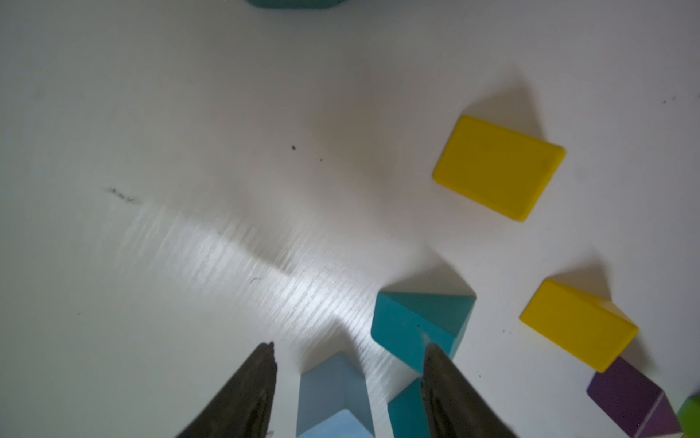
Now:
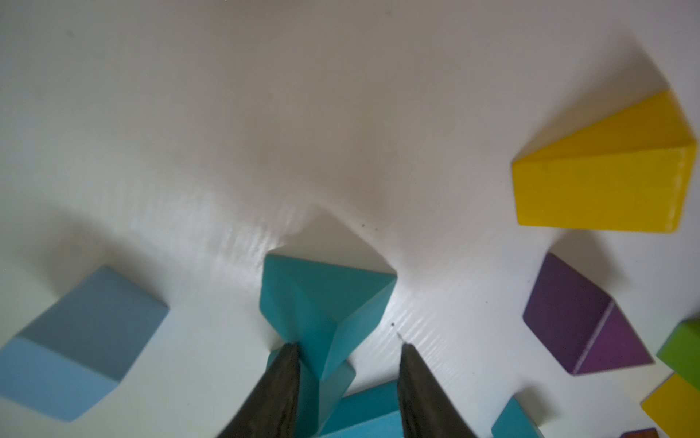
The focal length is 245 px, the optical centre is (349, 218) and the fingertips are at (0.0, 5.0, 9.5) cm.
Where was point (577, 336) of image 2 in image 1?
[636, 411]
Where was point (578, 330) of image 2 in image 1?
[636, 407]
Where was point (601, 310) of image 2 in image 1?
[653, 397]
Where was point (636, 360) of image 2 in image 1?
[674, 430]
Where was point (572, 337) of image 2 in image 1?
[631, 411]
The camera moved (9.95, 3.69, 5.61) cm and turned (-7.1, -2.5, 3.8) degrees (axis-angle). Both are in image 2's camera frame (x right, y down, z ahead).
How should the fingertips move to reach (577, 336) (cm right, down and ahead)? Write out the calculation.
In image 1: (636, 411)
Lens distortion: small
With the camera's turn undone = (636, 411) rotated by (7.1, 2.5, -3.8) degrees = (649, 356)
Parallax in x = 649 - 577 = 72 px
Pixels from centre = 649 - 349 = 300 px
Depth = (focal length * move right - pixels from centre * move ahead) / parallax = (245 * 9.95 - 300 * 5.61) / 72 = (2437.75 - 1683) / 72 = 754.75 / 72 = 10.5 cm
Right of the camera ≈ 9.8 cm
Down from the camera ≈ 4.8 cm
From the fingertips = (right, down, depth) - fingertips = (9.8, 4.8, 10.5) - (0.0, 5.0, 9.5) = (9.8, -0.2, 1.0) cm
Would closing now pinch that exact spot? no
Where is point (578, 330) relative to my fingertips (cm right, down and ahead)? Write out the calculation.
In image 1: (636, 407)
Lens distortion: small
With the camera's turn undone = (636, 407) rotated by (7.1, 2.5, -3.8) degrees = (649, 352)
Parallax in x = 649 - 578 = 71 px
Pixels from centre = 649 - 349 = 300 px
Depth = (focal length * move right - pixels from centre * move ahead) / parallax = (245 * 9.95 - 300 * 5.61) / 71 = (2437.75 - 1683) / 71 = 754.75 / 71 = 10.6 cm
Right of the camera ≈ 10.0 cm
Down from the camera ≈ 4.6 cm
From the fingertips = (right, down, depth) - fingertips = (10.0, 4.6, 10.6) - (0.0, 5.0, 9.5) = (10.0, -0.4, 1.1) cm
Would closing now pinch that exact spot? no
